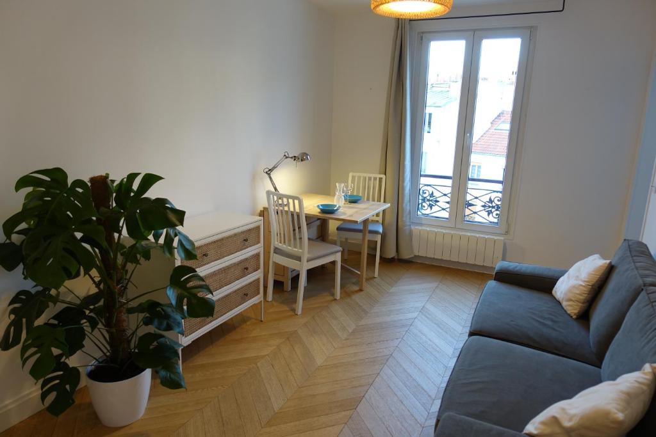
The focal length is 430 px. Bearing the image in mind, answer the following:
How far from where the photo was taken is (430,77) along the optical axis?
4.27 m

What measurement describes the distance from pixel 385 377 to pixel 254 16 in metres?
2.84

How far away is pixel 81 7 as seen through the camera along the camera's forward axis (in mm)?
2148

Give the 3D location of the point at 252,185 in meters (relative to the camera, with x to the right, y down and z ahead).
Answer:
(-0.64, -0.27, 3.58)

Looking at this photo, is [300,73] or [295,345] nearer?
[295,345]

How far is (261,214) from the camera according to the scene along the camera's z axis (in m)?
3.70

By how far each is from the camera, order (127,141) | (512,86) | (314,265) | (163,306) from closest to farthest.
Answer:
(163,306) → (127,141) → (314,265) → (512,86)

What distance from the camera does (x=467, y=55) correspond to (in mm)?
4062

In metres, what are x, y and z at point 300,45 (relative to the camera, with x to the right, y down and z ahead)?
(-0.26, -1.63, 4.02)

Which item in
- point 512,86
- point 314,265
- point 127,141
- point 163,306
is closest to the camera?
point 163,306

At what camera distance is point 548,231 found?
158 inches

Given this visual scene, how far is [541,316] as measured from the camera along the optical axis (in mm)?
2322

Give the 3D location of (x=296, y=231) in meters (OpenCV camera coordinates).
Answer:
(-0.24, 0.10, 3.19)

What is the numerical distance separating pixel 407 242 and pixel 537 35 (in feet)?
7.38

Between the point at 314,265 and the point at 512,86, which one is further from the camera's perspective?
the point at 512,86

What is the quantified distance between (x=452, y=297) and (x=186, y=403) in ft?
7.75

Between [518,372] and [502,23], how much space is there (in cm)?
328

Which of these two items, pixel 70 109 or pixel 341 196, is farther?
pixel 341 196

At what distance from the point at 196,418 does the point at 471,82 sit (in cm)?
365

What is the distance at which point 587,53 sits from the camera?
143 inches

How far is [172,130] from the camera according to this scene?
278 cm

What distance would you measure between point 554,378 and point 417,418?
2.40 ft

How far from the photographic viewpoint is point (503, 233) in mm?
4223
